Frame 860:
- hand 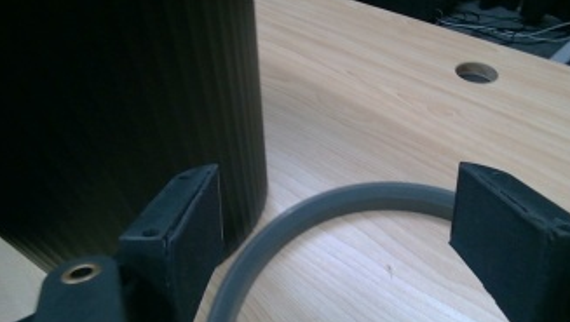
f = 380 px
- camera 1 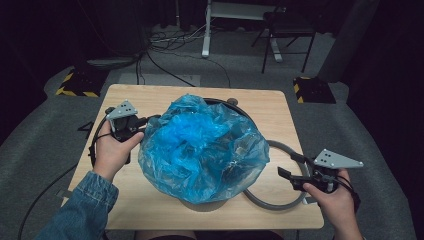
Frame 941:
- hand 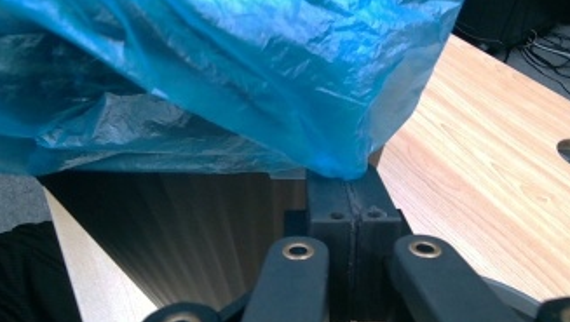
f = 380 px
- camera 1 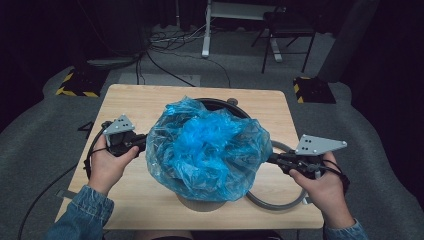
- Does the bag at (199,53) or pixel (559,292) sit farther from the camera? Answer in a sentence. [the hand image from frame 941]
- Seen from the camera, of the bag at (199,53) and pixel (559,292) the further one is pixel (559,292).
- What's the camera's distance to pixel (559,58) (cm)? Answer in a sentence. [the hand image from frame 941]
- The distance between the camera and pixel (559,58) comes out to 169.7 centimetres.
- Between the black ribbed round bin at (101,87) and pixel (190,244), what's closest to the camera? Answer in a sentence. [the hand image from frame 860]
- Checking the black ribbed round bin at (101,87) against pixel (190,244), the one with less depth is pixel (190,244).
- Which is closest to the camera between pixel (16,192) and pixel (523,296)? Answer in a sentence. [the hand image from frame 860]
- Of pixel (16,192) and pixel (523,296), the lower depth value goes to pixel (523,296).
